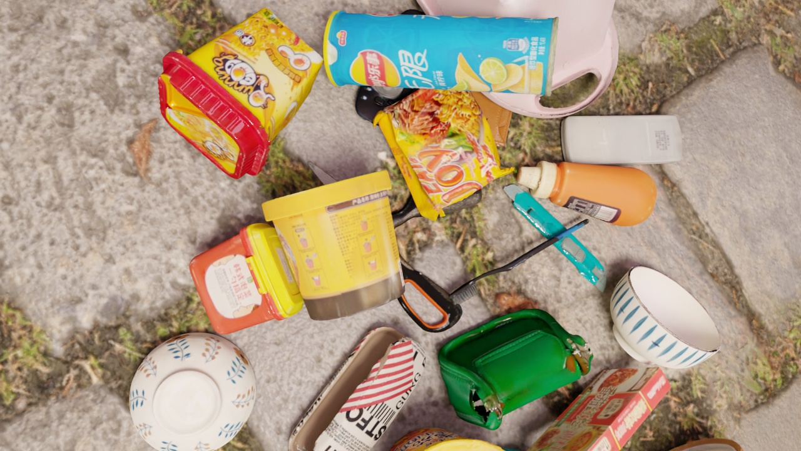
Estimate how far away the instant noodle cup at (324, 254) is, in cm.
52.9
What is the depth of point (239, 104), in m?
0.486
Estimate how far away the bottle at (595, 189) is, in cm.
63.6
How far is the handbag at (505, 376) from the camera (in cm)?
56.5
